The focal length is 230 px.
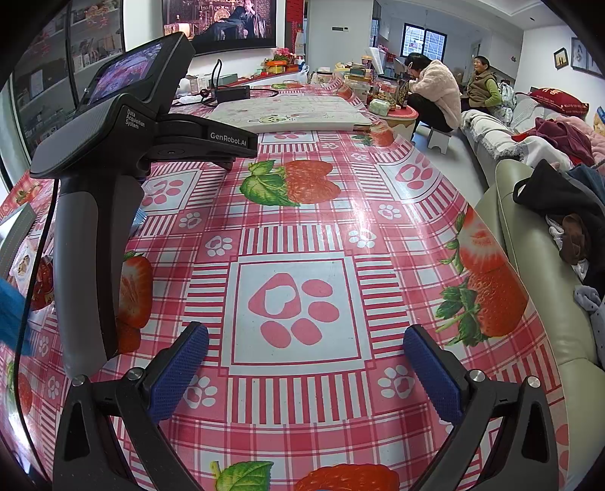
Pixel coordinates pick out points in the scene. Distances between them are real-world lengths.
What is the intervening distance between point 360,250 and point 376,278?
0.02m

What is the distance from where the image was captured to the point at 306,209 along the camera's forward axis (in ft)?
0.56

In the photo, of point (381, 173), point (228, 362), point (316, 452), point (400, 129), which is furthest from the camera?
point (400, 129)

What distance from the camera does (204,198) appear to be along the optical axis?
179 millimetres

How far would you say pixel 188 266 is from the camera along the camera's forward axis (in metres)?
0.14

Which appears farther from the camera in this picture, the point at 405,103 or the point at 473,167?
the point at 473,167

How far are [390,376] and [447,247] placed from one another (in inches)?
3.78

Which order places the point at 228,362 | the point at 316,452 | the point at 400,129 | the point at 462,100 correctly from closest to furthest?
1. the point at 316,452
2. the point at 228,362
3. the point at 400,129
4. the point at 462,100

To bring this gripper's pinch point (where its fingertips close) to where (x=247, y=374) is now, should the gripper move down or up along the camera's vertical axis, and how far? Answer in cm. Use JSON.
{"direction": "down", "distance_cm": 1.8}

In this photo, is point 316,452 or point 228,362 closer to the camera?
point 316,452

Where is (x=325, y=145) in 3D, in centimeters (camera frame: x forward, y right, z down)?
(24.6, 2.4, -13.0)

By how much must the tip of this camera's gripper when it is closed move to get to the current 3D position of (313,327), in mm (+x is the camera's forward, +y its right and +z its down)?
(-15, 3, -1)

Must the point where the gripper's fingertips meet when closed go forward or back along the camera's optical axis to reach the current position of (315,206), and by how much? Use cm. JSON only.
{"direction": "forward", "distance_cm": 4.4}

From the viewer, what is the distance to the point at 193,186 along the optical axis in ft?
0.63

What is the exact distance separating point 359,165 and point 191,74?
8.230 feet

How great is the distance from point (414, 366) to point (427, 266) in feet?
0.23

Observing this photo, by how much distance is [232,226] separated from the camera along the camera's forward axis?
0.16 m

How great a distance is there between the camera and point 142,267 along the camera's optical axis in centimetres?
13.4

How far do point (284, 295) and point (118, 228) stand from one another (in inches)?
3.96

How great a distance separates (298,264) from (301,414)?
84 mm

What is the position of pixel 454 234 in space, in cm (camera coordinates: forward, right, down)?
(13.8, 10.5, -1.7)

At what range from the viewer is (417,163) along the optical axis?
0.640 feet

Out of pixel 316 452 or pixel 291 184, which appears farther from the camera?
pixel 291 184

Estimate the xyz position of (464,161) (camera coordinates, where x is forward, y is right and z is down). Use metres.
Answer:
(1.477, 1.321, -0.802)

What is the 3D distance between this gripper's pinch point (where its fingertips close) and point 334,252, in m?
0.05

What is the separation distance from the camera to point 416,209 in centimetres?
17.1

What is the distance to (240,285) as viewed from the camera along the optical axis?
5.11 inches
